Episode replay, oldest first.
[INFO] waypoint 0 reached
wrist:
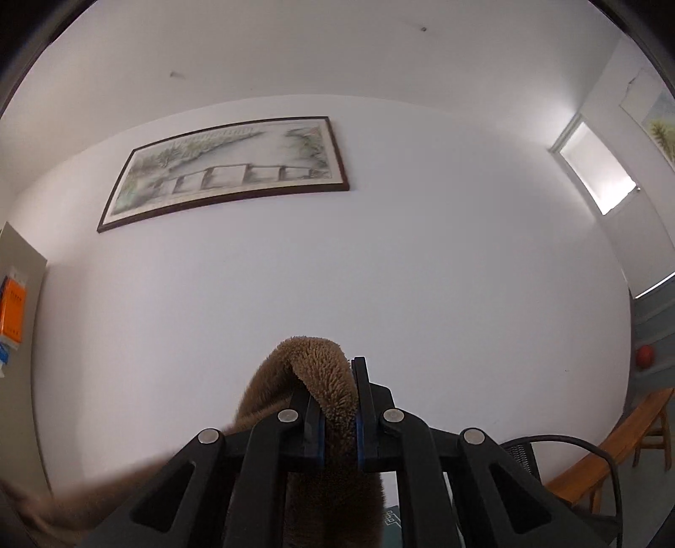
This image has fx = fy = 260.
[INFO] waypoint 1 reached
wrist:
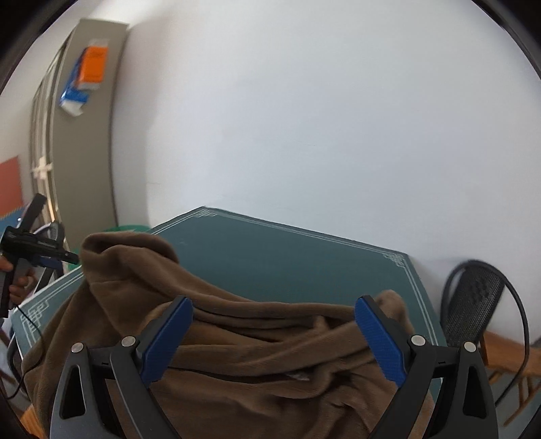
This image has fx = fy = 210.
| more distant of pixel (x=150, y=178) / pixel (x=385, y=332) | Pixel (x=150, y=178) |
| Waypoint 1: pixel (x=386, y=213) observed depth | 62 cm |
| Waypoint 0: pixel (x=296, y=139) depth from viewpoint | 116 cm |
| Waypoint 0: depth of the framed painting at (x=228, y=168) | 103 cm |
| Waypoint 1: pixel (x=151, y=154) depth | 77 cm |
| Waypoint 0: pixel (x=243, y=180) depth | 101 cm |
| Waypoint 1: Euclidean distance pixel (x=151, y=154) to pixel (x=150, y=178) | 11 cm |
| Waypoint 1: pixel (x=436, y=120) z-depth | 44 cm |
